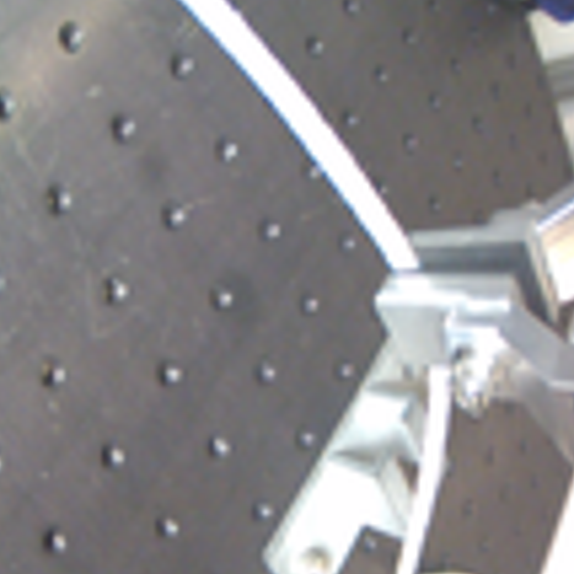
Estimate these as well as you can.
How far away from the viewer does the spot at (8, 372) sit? 5 in
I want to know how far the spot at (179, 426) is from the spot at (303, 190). 3 in
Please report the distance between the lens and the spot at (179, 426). 6 in
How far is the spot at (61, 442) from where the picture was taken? 6 in
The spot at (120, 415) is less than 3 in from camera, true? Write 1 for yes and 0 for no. 0
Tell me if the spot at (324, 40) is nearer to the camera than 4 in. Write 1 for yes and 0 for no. 0
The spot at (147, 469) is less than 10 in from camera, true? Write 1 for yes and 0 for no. 1
